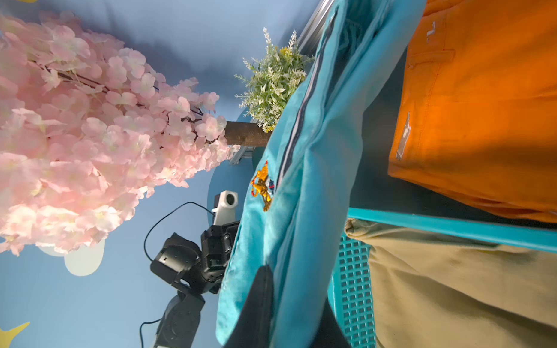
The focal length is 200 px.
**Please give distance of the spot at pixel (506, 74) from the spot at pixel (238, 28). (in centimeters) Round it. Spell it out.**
Thirty-nine centimetres.

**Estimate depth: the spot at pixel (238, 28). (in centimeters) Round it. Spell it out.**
Thirty-eight centimetres.

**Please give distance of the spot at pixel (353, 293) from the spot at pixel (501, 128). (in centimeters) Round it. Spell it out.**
Twenty-six centimetres.

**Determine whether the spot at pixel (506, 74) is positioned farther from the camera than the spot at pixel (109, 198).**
Nope.

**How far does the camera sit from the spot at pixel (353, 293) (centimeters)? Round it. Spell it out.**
Thirty-two centimetres.

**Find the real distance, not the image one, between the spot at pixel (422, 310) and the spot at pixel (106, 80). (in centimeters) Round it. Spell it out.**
Fifty-three centimetres.

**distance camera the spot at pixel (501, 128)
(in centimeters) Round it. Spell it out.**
Twenty centimetres.

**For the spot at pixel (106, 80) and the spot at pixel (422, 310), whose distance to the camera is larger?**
The spot at pixel (106, 80).

